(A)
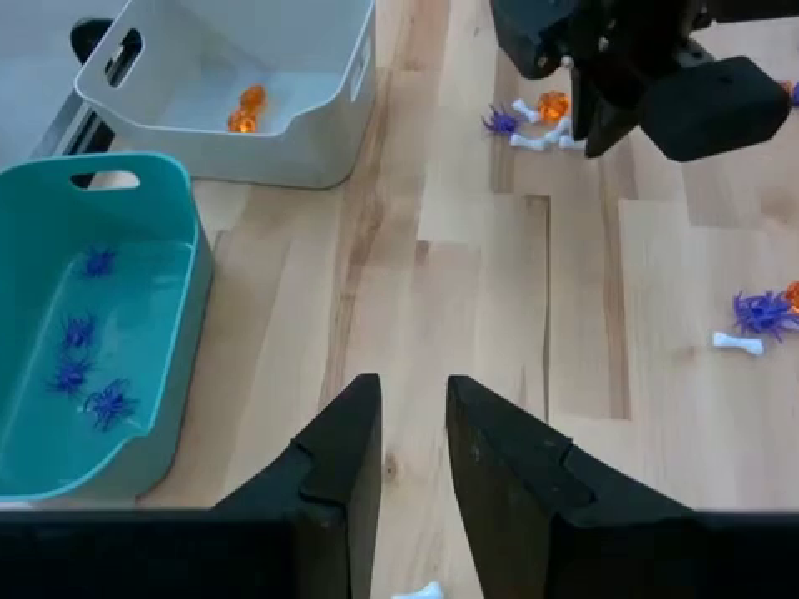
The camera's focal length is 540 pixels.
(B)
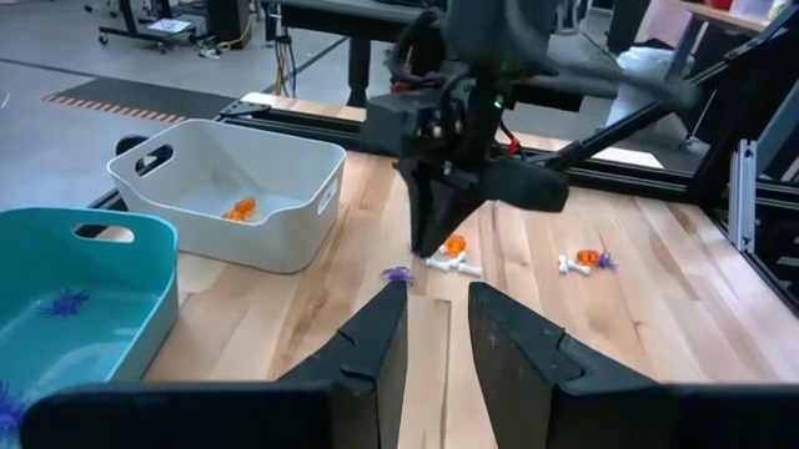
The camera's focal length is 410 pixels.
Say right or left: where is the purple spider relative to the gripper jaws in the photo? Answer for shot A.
Right
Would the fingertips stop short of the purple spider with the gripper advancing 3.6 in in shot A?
Yes
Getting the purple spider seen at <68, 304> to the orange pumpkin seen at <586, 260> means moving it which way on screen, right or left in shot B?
Right
